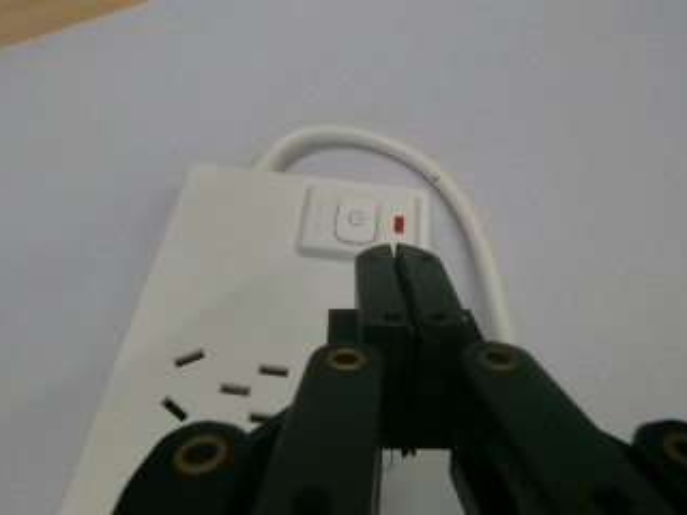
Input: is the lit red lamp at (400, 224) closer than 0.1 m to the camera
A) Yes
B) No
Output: B
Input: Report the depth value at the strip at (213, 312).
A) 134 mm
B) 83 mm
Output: A
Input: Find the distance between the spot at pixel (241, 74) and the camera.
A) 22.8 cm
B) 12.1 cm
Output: A
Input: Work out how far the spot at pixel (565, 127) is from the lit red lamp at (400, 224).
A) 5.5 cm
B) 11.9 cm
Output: B
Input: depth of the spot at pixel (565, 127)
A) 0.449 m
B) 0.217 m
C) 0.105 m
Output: B
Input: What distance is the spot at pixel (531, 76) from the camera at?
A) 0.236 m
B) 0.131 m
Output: A
